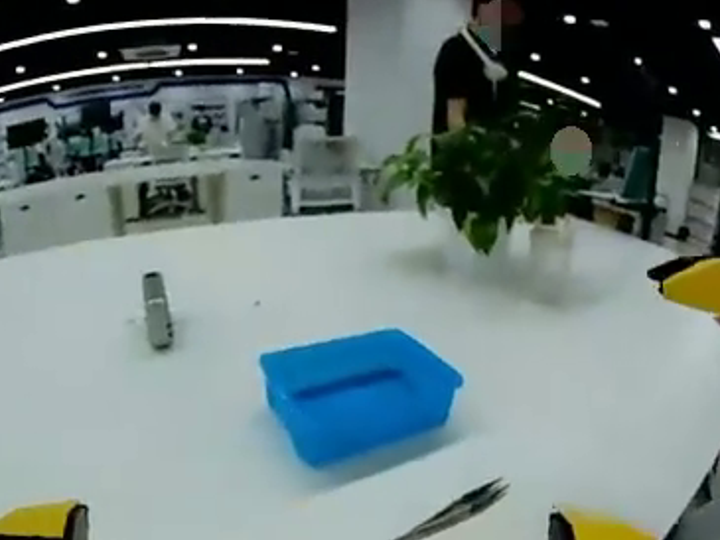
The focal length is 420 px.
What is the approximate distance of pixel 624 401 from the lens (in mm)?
431

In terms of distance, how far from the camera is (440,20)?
2868 millimetres

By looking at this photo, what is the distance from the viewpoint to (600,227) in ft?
5.06

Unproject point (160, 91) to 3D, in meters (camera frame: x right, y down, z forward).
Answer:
(-2.586, -2.465, 4.755)

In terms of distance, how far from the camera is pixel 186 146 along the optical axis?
4.44m

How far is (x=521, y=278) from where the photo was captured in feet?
2.73

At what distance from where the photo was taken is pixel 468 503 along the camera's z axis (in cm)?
29.4

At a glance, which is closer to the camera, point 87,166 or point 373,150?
point 373,150

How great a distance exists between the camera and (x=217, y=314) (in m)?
0.59

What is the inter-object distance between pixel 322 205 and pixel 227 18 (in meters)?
2.90

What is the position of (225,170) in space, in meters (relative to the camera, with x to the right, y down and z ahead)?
(-0.873, -0.674, 2.605)

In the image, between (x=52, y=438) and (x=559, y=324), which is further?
(x=559, y=324)

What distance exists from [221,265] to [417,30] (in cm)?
284.4

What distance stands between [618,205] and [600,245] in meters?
0.56

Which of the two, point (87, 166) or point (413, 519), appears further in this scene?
point (87, 166)

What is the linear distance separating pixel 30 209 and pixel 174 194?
2.85 meters

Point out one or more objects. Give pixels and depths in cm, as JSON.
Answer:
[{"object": "tweezers", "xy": [448, 515], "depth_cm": 28.3}]

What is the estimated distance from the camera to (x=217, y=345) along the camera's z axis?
0.51 metres
